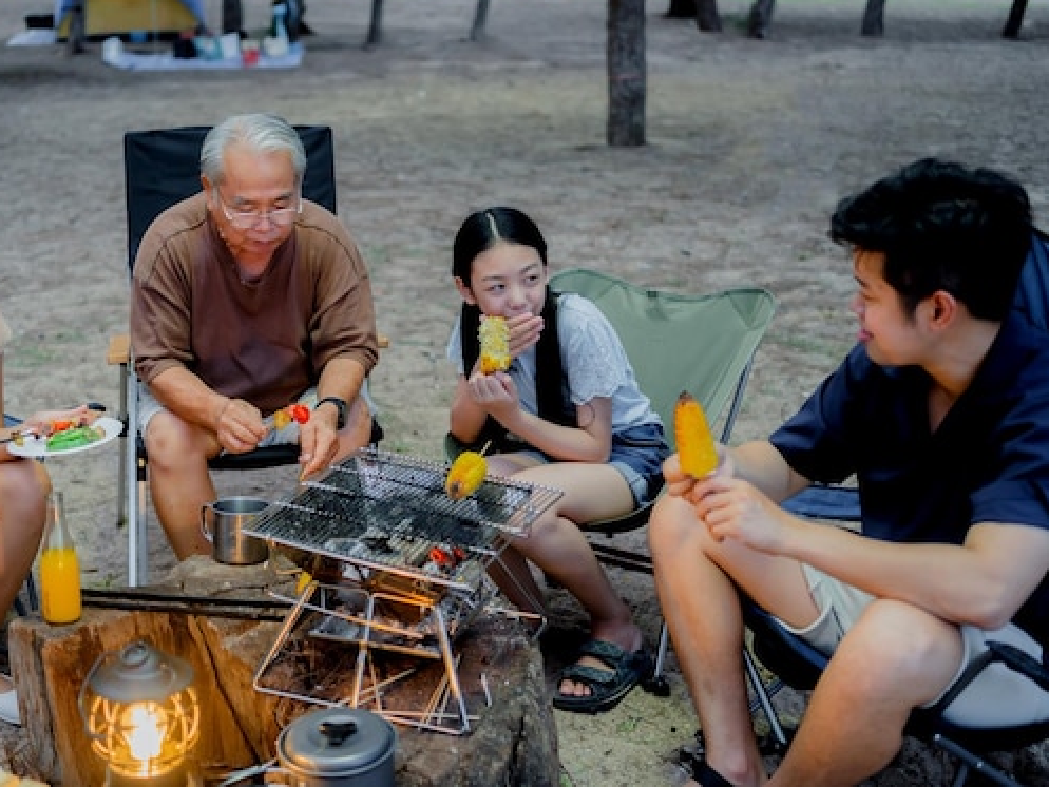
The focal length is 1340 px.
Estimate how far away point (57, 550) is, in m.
2.754
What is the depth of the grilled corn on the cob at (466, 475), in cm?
282.0
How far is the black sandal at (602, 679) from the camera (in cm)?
333.4
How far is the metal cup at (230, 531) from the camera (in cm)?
309.8
